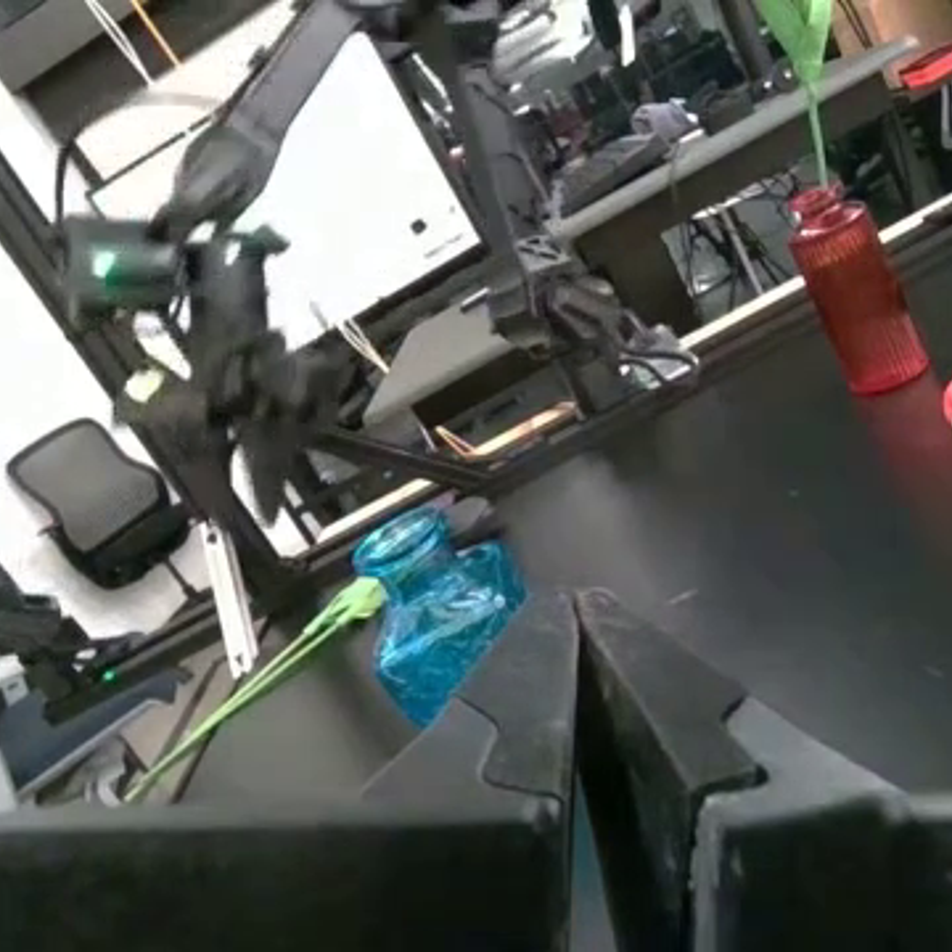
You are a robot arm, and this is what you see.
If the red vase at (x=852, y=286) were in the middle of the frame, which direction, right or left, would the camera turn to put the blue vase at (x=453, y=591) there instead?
left
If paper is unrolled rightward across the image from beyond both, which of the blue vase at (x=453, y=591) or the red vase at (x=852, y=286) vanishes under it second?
the red vase
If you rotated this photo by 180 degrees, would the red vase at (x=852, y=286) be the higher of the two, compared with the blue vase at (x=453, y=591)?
no
